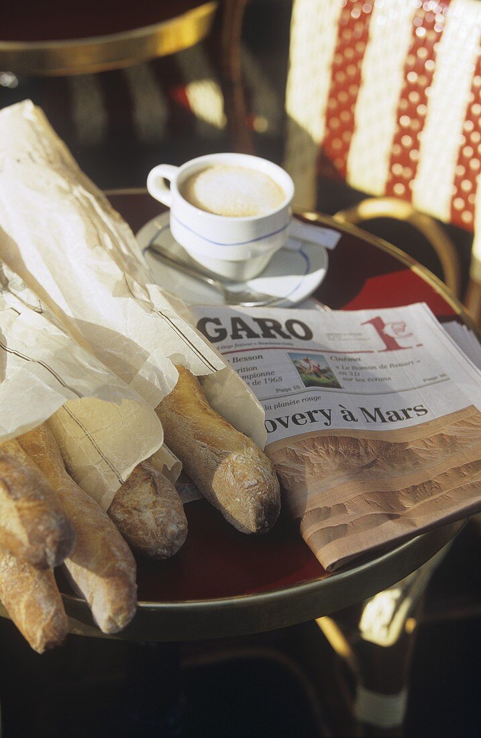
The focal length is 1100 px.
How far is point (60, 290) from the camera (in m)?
0.887
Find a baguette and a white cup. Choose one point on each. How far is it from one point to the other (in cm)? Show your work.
Baguette: pixel (93, 540), depth ≈ 72.2 cm
White cup: pixel (223, 231), depth ≈ 96.8 cm
Gap across the image ≈ 24.8 cm
Depth gap = 96.8 - 72.2 = 24.6 cm
Total distance = √(gap across the image² + depth gap²) = √(24.8² + 24.6²) = 34.9 cm
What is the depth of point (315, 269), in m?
1.043
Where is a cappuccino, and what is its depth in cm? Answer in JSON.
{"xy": [232, 191], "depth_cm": 101.5}
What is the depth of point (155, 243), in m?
1.052
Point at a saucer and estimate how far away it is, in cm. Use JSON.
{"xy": [272, 281], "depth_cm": 102.9}
